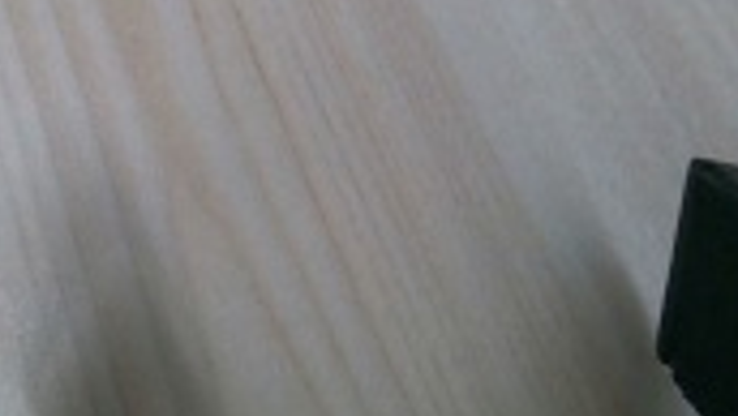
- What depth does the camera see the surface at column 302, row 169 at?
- Its depth is about 124 millimetres.
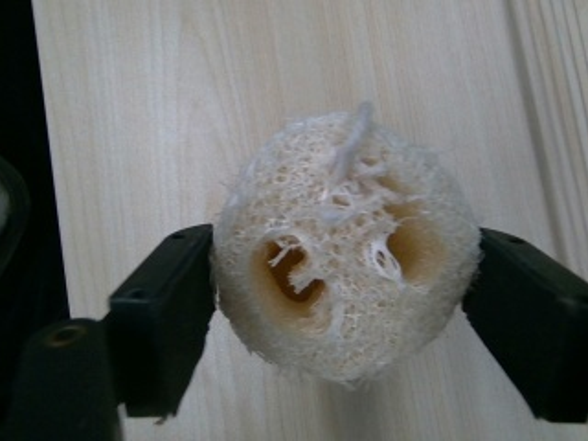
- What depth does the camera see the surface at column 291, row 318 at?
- Its depth is about 82 millimetres.
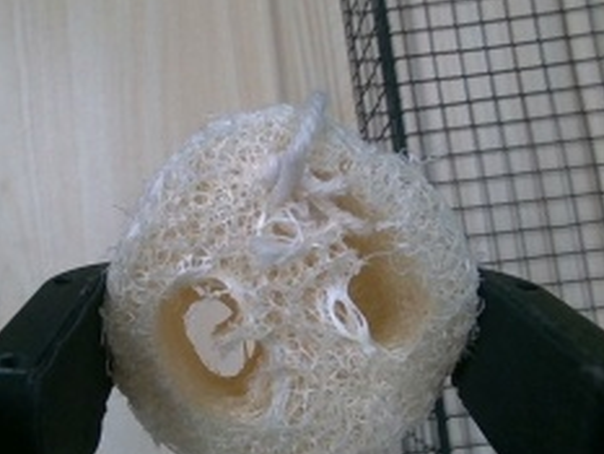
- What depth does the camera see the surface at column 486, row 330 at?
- Its depth is about 91 millimetres.
